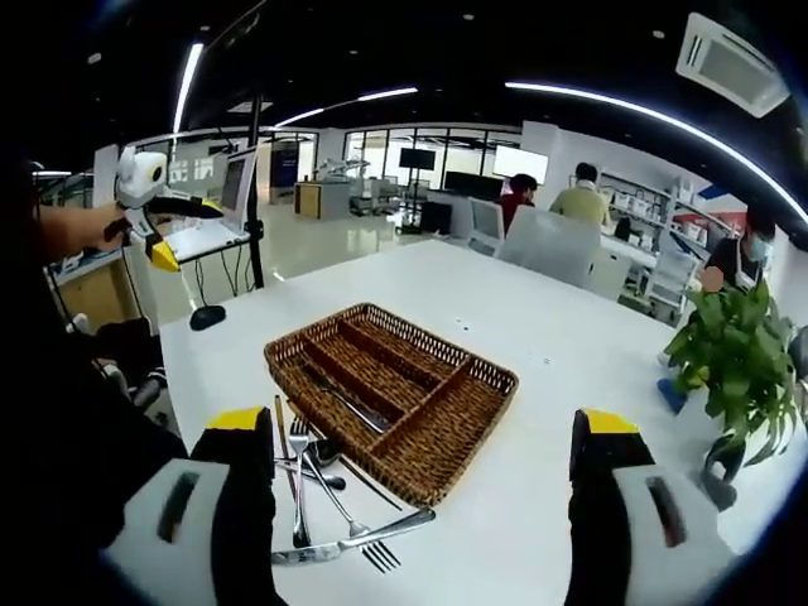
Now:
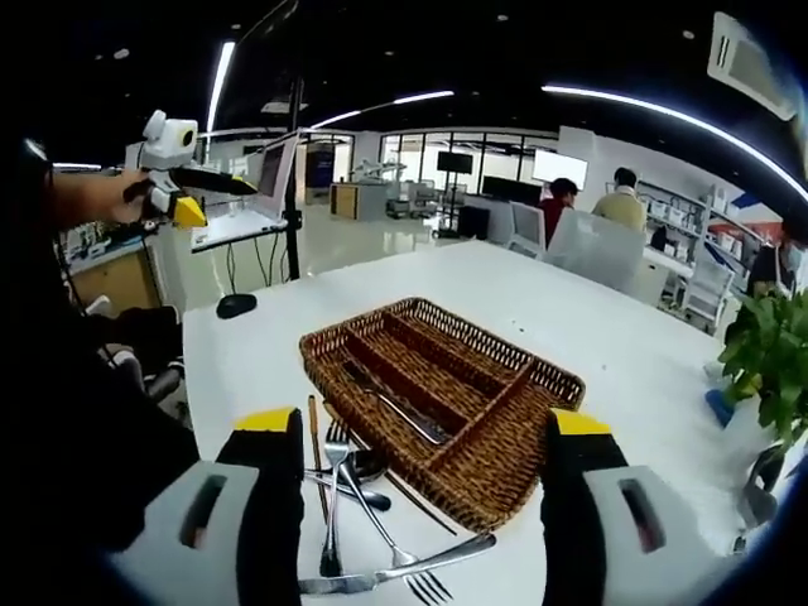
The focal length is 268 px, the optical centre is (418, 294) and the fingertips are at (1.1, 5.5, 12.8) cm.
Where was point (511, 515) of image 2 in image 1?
[442, 492]
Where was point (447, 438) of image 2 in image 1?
[389, 428]
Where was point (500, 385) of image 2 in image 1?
[436, 381]
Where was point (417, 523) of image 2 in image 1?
[368, 500]
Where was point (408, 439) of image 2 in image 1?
[358, 430]
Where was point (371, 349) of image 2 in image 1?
[325, 352]
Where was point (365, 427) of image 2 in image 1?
[320, 420]
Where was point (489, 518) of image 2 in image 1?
[421, 493]
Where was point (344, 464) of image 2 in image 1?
[306, 452]
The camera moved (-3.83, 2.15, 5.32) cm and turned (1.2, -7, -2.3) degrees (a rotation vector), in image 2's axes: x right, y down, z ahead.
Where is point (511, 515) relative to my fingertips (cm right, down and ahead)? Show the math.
Match in image 1: (442, 492)
Lens distortion: too large to triangulate
Depth ≈ 16.4 cm
Right of the camera ≈ 8.2 cm
Down from the camera ≈ 19.4 cm
Offset = (right, down, depth) − fingertips = (8.2, 19.4, 16.4) − (1.1, 5.5, 12.8) = (7.1, 13.9, 3.6) cm
Would the fingertips close on that exact spot? no
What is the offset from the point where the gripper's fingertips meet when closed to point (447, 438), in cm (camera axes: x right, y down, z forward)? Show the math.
Match in image 1: (389, 428)
Lens distortion: too large to triangulate
Depth ≈ 28.8 cm
Right of the camera ≈ 3.5 cm
Down from the camera ≈ 17.3 cm
Offset = (right, down, depth) − fingertips = (3.5, 17.3, 28.8) − (1.1, 5.5, 12.8) = (2.4, 11.8, 16.0) cm
Would the fingertips close on that exact spot? no
